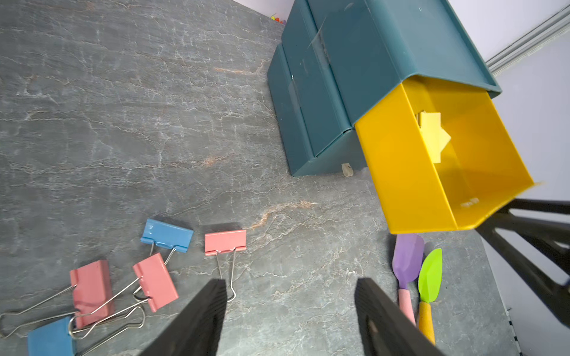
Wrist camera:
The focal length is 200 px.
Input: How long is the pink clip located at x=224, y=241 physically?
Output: 2.0 inches
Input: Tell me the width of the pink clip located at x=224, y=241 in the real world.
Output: 1.1 inches
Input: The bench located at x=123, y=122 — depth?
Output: 10.5 inches
